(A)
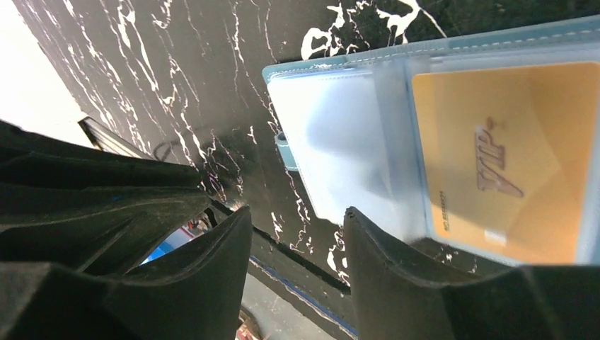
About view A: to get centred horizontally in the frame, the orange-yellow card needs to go left.
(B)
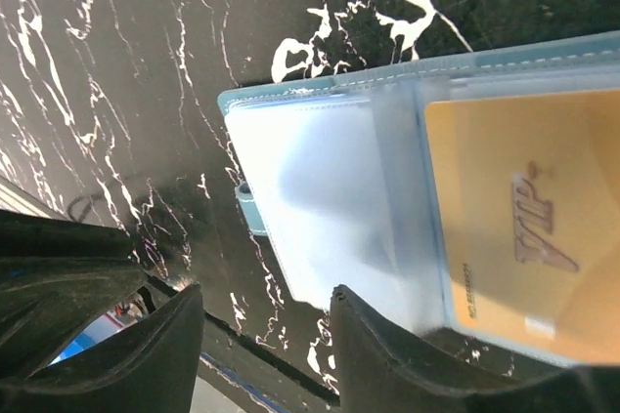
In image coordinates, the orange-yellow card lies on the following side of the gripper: right.
